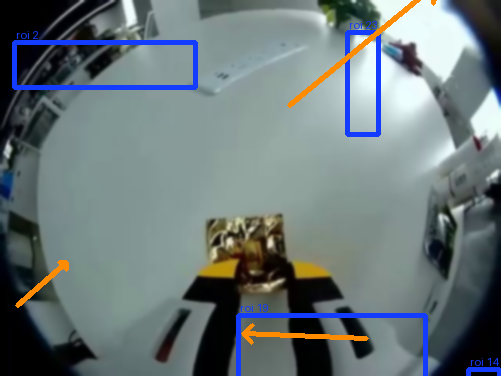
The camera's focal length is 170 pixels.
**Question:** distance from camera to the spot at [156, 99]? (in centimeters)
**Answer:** about 19.1 centimetres

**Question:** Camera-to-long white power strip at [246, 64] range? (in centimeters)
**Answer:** about 22.1 centimetres

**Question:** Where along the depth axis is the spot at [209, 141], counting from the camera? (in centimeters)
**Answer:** about 16.1 centimetres

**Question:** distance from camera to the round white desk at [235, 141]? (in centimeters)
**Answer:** about 16.1 centimetres

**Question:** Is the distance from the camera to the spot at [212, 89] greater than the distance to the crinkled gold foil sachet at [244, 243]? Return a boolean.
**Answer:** true

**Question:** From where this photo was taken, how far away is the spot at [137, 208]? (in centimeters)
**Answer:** about 13.4 centimetres

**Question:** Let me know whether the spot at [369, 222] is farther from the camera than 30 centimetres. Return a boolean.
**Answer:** false

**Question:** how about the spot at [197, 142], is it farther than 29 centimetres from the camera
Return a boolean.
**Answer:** false

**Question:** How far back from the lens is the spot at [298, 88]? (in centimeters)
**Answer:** about 19.9 centimetres

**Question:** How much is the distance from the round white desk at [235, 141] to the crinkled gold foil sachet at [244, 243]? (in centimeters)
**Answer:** about 9.7 centimetres

